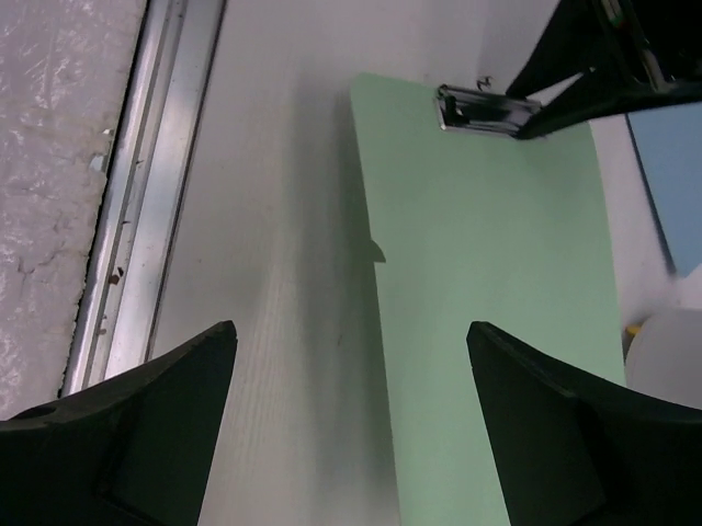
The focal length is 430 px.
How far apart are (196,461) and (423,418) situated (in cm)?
14.5

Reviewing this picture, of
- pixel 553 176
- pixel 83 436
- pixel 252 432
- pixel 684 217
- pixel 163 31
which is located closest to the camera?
pixel 83 436

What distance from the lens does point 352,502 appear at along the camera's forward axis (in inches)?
12.12

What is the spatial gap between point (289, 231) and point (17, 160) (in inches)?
5.72

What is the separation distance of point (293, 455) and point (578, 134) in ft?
0.99

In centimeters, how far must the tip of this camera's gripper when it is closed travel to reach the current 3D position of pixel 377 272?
8.3

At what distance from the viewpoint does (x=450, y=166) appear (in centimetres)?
25.4

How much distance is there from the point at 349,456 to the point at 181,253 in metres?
0.18

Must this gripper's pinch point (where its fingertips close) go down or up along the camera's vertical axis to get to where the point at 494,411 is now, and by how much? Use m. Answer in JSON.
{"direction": "down", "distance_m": 0.018}

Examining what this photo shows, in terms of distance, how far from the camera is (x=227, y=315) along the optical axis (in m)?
0.27

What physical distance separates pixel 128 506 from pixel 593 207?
0.33 meters

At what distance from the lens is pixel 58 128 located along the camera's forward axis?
0.719ft

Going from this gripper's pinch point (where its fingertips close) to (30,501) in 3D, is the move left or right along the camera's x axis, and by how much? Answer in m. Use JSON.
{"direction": "left", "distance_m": 0.042}

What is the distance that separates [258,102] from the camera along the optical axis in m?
0.27

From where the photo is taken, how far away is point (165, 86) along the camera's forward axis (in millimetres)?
244

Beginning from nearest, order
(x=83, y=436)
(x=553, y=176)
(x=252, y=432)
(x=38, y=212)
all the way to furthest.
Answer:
(x=83, y=436), (x=38, y=212), (x=252, y=432), (x=553, y=176)

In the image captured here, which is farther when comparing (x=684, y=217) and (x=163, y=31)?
(x=684, y=217)

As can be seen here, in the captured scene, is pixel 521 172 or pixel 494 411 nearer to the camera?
pixel 494 411

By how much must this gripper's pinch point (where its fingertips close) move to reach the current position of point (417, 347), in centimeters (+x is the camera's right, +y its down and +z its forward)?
(3.5, 2.1, 8.6)

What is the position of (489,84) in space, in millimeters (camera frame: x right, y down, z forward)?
(109, -148, 350)

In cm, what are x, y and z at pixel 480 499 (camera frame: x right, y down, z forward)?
(7.1, 13.3, 24.4)

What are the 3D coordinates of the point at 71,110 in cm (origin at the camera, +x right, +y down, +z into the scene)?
(-14.8, -8.1, 22.2)

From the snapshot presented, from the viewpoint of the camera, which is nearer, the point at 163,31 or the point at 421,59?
the point at 163,31

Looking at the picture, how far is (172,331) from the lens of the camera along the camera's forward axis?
0.25 m

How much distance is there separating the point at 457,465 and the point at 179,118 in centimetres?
25.3

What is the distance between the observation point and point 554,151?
297 millimetres

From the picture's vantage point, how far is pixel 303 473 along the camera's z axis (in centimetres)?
29.0
